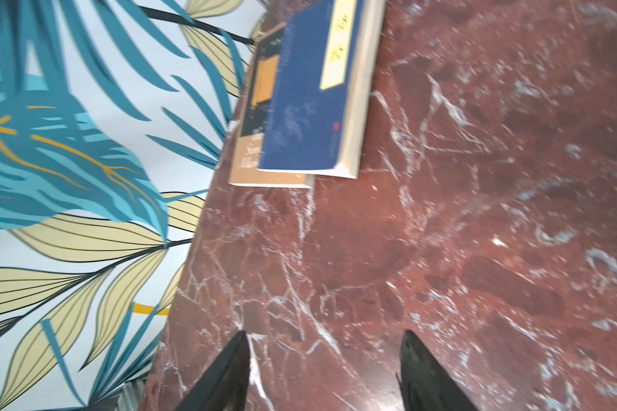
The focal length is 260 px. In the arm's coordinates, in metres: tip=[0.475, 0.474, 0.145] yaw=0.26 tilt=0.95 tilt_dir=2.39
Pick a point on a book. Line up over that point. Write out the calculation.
Book: at (319, 103)
Going straight down, the gripper lands at: (422, 313)
Offset right in the image: about -0.072 m
Offset up in the image: about 0.182 m
Image right, in the arm's axes = (cos(yaw), sin(yaw)) = (cos(0.26), sin(0.26)) = (0.966, 0.257)
Image up, in the arm's axes = (-sin(yaw), cos(yaw)) = (-0.257, 0.966)
Move = offset right * image right + offset up * image up = -0.072 * (0.966, 0.257) + 0.182 * (-0.257, 0.966) = (-0.116, 0.157) m
Target = tip + move = (0.475, 0.474) + (-0.116, 0.157) = (0.359, 0.631) m
Length of the move = sqrt((-0.116)^2 + 0.157^2) = 0.195 m
Lined up before moving (within 0.02 m)? 0.195 >= 0.02, so no
